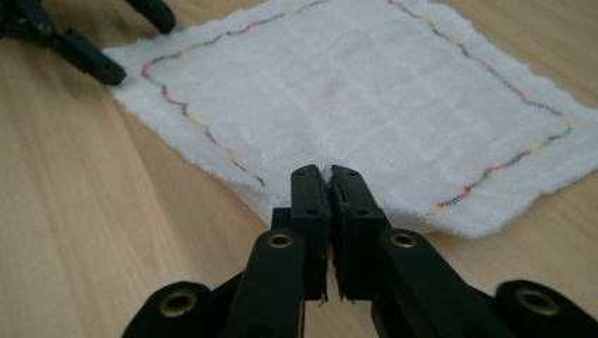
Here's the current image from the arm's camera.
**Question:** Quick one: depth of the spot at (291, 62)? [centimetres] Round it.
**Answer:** 24 cm

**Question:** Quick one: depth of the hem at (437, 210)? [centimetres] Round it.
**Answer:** 18 cm

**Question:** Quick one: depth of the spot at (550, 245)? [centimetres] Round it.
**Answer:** 18 cm

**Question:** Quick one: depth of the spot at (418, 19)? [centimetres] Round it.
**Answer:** 28 cm

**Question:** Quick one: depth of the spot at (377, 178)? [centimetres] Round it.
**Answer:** 19 cm

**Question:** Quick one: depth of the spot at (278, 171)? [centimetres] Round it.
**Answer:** 19 cm

